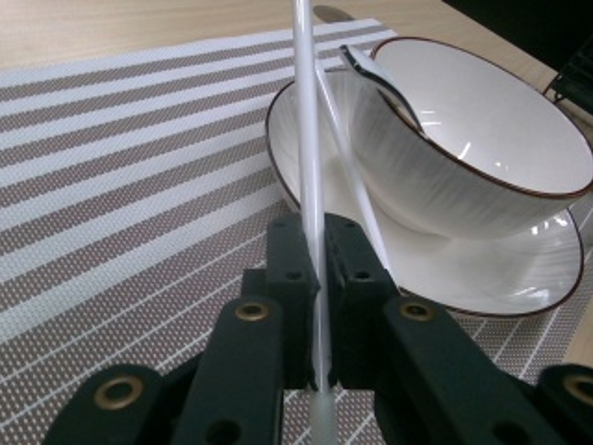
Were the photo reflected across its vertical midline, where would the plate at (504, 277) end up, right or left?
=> Left
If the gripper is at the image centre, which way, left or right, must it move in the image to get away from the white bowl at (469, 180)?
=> Left
